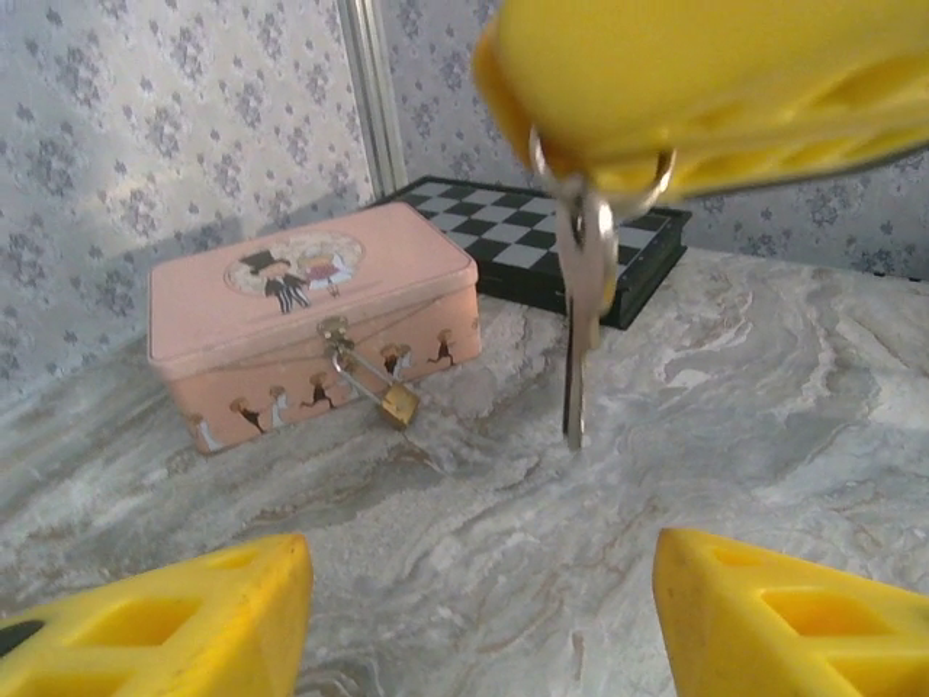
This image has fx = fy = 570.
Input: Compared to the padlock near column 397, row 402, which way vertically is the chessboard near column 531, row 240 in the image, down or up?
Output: up
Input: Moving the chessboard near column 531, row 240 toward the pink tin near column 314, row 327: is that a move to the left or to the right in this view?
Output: left
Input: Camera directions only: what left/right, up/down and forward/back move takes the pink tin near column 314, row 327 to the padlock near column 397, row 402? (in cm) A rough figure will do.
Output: right by 6 cm / down by 6 cm / forward by 2 cm
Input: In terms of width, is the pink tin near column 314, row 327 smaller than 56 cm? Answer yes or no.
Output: yes
